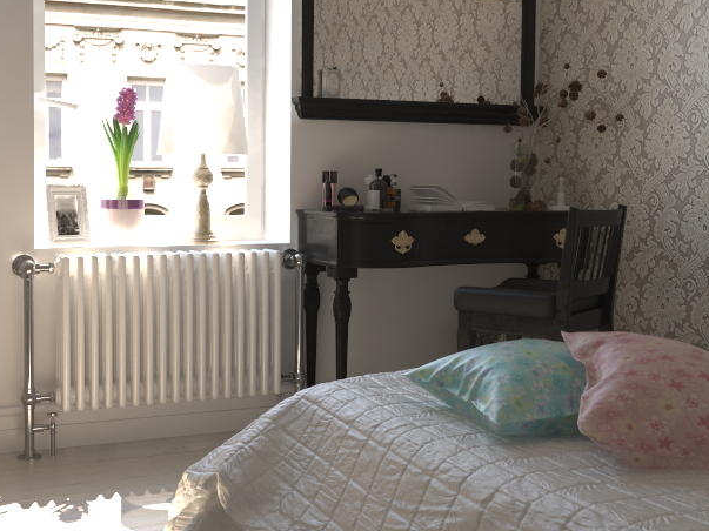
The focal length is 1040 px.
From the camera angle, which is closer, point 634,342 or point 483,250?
point 634,342

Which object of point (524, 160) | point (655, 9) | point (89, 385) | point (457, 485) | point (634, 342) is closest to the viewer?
point (457, 485)

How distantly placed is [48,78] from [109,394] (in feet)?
3.85

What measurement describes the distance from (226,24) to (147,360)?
1362 millimetres

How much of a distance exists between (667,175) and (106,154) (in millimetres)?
2031

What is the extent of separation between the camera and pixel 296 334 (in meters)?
3.84

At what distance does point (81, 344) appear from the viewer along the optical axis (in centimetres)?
341

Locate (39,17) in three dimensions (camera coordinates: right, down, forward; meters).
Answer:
(-1.14, -0.90, 3.65)

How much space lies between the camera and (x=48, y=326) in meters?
3.52

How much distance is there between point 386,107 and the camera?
399cm

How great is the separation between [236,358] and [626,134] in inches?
65.3

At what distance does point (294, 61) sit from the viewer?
12.6 feet

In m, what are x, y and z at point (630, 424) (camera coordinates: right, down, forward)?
(0.42, 0.24, 1.62)

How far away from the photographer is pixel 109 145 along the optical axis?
12.5 ft

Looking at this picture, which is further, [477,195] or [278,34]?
[477,195]

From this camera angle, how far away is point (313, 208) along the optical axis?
394 centimetres

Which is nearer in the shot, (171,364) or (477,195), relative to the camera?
(171,364)

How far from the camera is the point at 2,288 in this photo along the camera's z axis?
344 cm

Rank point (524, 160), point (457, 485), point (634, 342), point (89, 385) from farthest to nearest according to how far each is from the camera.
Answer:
point (524, 160)
point (89, 385)
point (634, 342)
point (457, 485)

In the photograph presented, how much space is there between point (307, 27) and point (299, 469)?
2198 mm

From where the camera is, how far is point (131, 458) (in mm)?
3451

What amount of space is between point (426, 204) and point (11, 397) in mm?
1637

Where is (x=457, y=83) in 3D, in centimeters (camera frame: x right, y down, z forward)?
(41, -73, 418)
